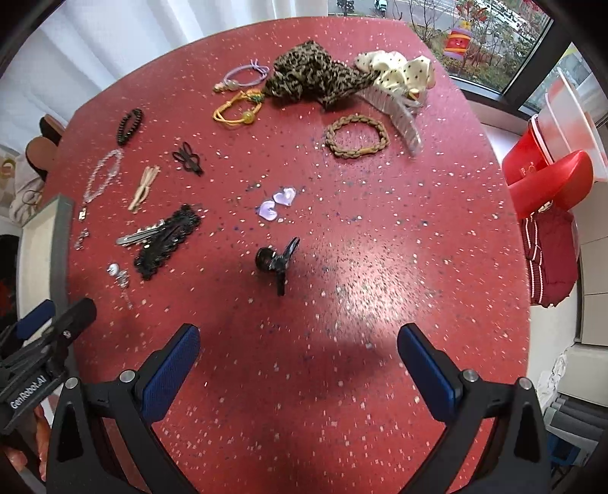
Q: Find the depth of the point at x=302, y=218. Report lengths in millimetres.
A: approximately 184 mm
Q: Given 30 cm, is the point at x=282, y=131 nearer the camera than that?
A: yes
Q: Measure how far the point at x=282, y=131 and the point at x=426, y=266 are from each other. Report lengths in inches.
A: approximately 6.9 in
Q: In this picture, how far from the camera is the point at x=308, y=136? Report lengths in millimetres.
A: approximately 195 mm
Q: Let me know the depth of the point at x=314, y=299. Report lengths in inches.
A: approximately 6.9 in
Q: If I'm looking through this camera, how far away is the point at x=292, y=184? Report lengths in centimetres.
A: approximately 18.9 cm
